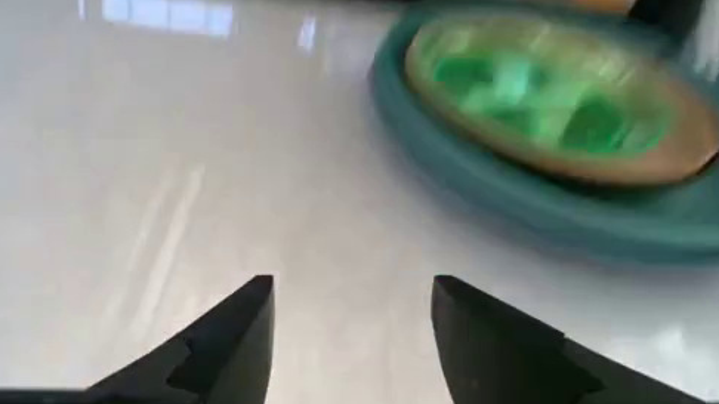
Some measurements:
the large teal plate at (703, 219) observed depth	249 millimetres
the large teal plate at (703, 219) L/R	right
